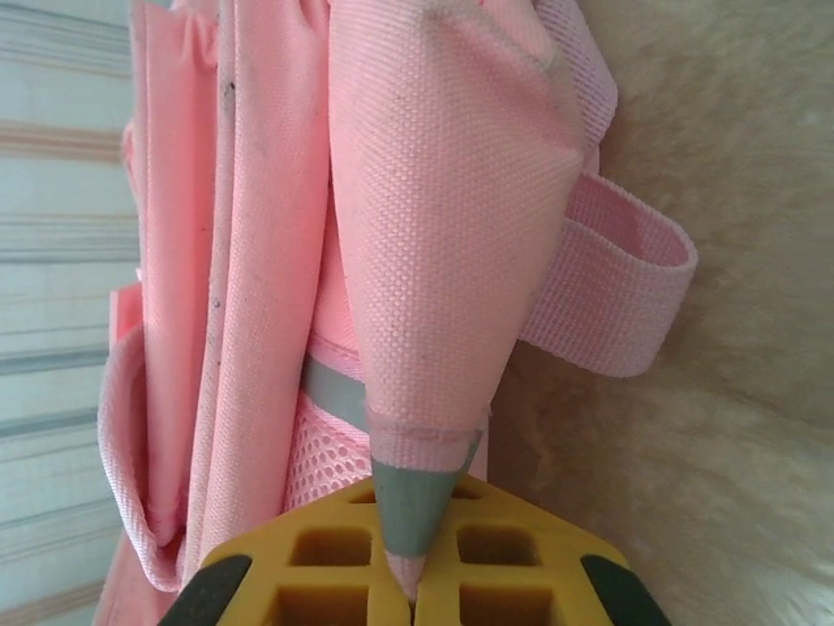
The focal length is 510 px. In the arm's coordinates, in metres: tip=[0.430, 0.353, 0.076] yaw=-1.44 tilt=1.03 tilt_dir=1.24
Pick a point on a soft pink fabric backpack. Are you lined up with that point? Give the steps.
Soft pink fabric backpack: pixel (443, 261)
Where the gripper would land, going straight down: (617, 437)
Offset right in the picture ≈ 0.024 m (measured parallel to the ground, though from here the point appears left of the landing spot)
Offset up in the picture ≈ 0.042 m
Picture right, in the arm's axes = (cos(yaw), sin(yaw)) = (cos(-1.44), sin(-1.44)) = (0.130, -0.991)
Picture up, in the arm's axes = (-sin(yaw), cos(yaw)) = (0.991, 0.130)
Move = offset right × picture right + offset up × picture up = 0.024 × (0.130, -0.991) + 0.042 × (0.991, 0.130) = (0.045, -0.018) m
Goal = tip + move = (0.430, 0.353) + (0.045, -0.018) = (0.475, 0.335) m
Distance to move = √(0.045² + (-0.018)²) = 0.048 m
Lined up (within 0.02 m)? 0.048 ≥ 0.02, so no
